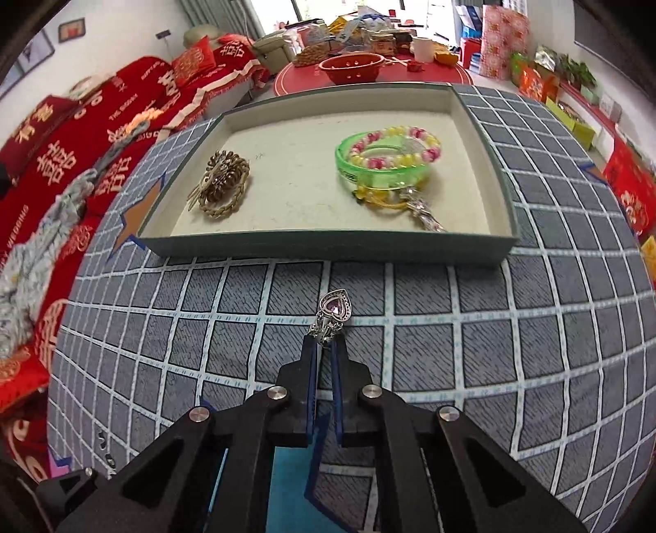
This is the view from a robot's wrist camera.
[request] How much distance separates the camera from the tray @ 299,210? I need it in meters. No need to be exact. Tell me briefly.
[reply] The camera is separated from the tray @ 299,210 by 0.19 m.
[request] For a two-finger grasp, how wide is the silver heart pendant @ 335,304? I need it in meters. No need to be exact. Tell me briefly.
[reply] The span of the silver heart pendant @ 335,304 from edge to edge is 0.02 m.
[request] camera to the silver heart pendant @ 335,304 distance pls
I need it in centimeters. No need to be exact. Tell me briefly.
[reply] The depth of the silver heart pendant @ 335,304 is 14 cm.
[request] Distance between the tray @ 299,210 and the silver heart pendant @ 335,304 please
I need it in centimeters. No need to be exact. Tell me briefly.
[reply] From the tray @ 299,210 to the silver heart pendant @ 335,304 it is 9 cm.
